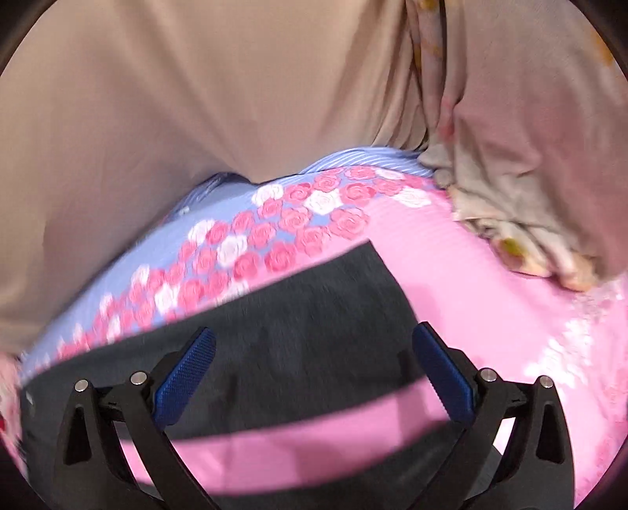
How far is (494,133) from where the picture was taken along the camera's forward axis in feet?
0.542

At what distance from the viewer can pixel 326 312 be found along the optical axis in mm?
180

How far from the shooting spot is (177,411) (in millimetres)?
67

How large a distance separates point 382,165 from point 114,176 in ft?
1.096

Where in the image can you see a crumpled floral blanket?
(530, 188)

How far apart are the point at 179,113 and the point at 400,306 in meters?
0.281

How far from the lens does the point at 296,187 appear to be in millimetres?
274

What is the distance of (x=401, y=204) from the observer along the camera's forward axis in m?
0.225

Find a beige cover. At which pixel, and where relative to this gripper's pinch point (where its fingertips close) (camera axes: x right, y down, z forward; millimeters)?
[196, 98], offset (-120, -197, 56)

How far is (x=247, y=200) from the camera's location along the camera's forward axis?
28.4 centimetres

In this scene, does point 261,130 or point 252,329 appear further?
point 261,130

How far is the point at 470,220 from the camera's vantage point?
20.6 centimetres

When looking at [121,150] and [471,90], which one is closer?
[471,90]

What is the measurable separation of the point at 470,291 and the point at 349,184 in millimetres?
165

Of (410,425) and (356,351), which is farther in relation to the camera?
(356,351)

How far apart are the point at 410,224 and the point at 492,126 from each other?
0.137 metres

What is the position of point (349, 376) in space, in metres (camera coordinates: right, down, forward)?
(0.024, 0.080, 0.146)

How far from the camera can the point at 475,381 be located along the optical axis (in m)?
0.064

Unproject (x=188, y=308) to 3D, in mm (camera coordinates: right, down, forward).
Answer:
(-125, 51, 214)
